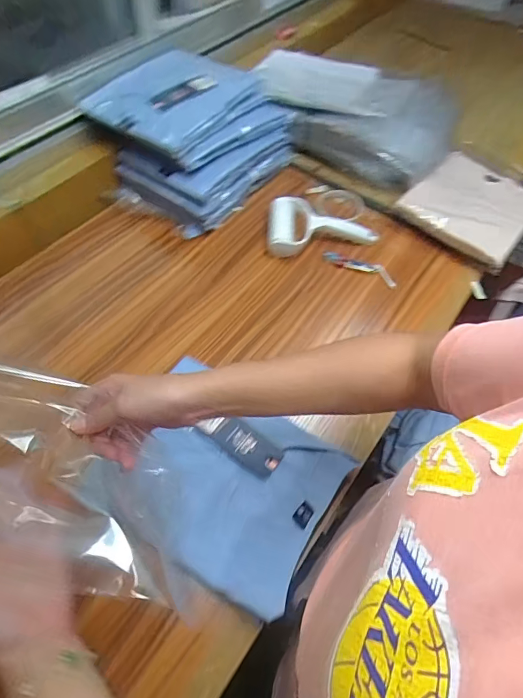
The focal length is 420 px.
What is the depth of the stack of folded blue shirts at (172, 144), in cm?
76.7
